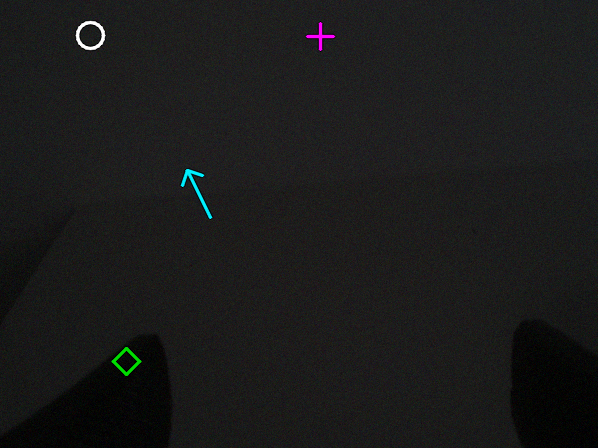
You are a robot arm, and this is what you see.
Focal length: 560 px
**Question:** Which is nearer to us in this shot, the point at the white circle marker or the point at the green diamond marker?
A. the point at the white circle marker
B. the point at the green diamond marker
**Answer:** B

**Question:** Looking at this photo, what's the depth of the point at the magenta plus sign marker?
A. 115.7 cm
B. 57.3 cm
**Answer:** B

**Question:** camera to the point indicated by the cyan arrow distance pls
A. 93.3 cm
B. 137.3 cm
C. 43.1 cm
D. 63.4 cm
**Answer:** D

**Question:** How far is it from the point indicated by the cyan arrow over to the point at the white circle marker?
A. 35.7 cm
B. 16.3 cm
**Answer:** B

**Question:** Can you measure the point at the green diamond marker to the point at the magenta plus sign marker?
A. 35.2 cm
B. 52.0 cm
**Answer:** B

